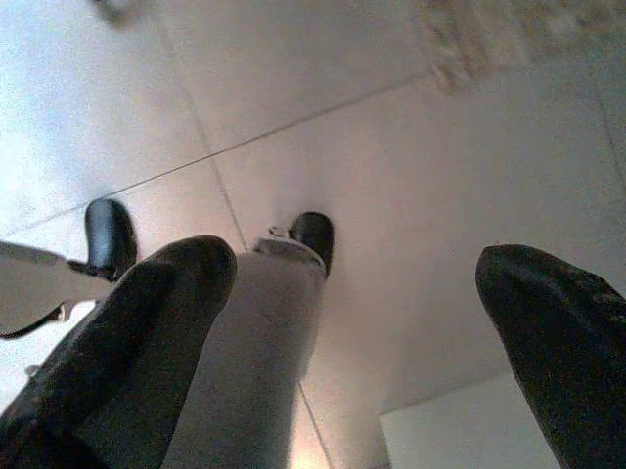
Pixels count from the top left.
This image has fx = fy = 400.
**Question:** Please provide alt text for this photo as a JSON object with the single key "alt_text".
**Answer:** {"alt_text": "Blurry downward view of a pale tiled floor, with a person's trouser legs and dark shoes at the left and two dark gripper fingers in the foreground."}

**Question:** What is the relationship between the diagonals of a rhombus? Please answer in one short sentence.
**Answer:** The diagonals of a rhombus bisect each other at right angles.

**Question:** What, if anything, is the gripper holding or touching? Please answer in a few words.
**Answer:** Nothing between its fingers.

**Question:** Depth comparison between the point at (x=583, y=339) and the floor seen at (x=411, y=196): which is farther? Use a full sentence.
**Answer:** In terms of distance to the camera, between the point at (x=583, y=339) and the floor seen at (x=411, y=196) the larger belongs to the floor seen at (x=411, y=196).

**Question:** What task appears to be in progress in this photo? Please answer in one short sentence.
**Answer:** No manipulation task is evident; the camera is simply pointed down at a tiled floor while a person stands or walks there.

